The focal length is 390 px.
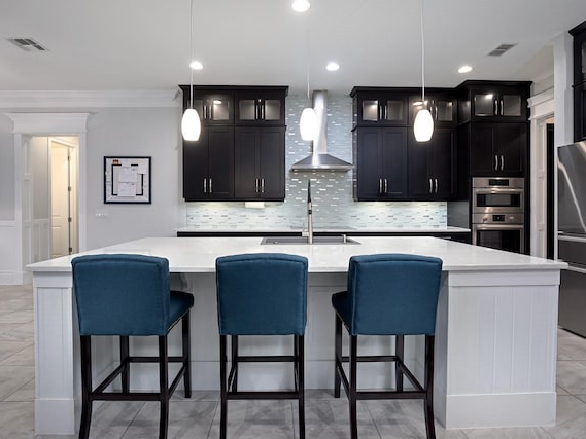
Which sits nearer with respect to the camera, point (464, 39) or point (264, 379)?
point (264, 379)

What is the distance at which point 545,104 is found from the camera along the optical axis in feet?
15.1

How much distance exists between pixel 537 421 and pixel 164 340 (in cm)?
196

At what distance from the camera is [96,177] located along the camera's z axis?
534cm

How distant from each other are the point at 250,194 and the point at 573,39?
370 cm

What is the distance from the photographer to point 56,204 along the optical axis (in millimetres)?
7655

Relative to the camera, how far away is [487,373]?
6.73ft

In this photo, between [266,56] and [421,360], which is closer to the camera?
[421,360]

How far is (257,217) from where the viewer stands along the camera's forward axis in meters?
5.47

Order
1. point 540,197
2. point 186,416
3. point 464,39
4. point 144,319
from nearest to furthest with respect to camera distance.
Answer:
point 144,319, point 186,416, point 464,39, point 540,197

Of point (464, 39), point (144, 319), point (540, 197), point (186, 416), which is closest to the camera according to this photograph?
point (144, 319)

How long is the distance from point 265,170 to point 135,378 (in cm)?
321

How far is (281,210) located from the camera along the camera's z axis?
18.0 ft

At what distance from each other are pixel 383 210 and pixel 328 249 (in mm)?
3186

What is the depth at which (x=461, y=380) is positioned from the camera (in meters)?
2.04

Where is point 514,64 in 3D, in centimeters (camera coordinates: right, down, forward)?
(244, -172, 433)

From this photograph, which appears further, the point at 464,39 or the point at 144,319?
the point at 464,39

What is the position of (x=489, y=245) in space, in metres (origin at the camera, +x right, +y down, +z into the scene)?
(2.49, 0.33, 4.96)

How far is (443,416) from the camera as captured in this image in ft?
6.73

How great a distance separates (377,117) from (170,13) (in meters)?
2.91

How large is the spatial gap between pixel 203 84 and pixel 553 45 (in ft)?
12.6

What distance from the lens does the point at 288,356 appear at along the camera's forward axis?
2254mm

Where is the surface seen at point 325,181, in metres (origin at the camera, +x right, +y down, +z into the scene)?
(0.46, -0.53, 5.50)
